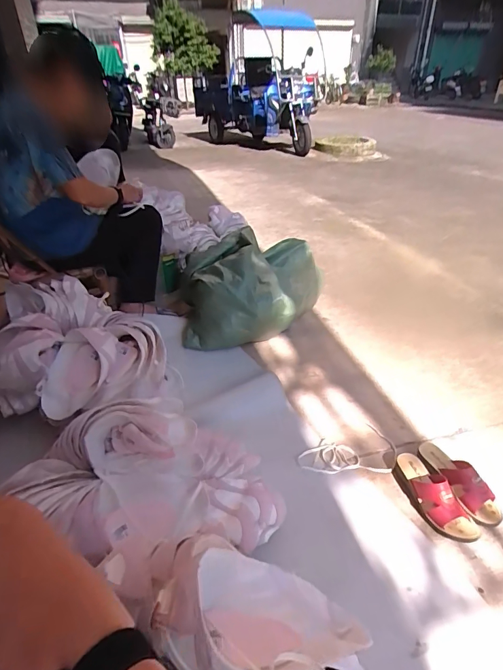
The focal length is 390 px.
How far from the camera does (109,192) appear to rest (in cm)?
124.2

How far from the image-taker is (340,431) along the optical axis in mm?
1092

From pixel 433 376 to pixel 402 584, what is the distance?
709 mm

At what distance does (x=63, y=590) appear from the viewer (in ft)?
0.797

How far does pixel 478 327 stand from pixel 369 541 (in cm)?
109.6

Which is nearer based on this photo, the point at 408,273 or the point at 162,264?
the point at 162,264

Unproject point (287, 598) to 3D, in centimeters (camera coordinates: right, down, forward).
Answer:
(4.2, 30.6, 45.8)

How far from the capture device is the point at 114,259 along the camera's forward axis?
141.0cm

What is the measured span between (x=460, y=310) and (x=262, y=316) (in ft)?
2.999

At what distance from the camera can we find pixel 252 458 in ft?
2.847

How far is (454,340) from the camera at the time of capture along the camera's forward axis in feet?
4.914

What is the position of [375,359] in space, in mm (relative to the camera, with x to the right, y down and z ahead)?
(440, 88, 1395)

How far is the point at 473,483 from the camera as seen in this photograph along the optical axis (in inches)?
35.23

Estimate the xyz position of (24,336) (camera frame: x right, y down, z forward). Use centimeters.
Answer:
(-53.8, 0.2, 93.0)

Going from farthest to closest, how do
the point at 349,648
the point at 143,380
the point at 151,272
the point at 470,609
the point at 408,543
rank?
the point at 151,272, the point at 143,380, the point at 408,543, the point at 470,609, the point at 349,648

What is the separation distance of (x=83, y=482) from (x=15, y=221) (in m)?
0.938

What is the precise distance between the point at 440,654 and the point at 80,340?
3.156 ft

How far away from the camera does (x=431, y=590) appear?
30.04 inches

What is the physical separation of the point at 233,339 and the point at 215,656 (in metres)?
1.095

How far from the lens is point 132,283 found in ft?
4.902

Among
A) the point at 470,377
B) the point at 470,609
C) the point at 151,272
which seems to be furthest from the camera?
the point at 151,272

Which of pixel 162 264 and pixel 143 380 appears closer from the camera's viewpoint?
pixel 143 380

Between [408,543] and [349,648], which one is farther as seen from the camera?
[408,543]
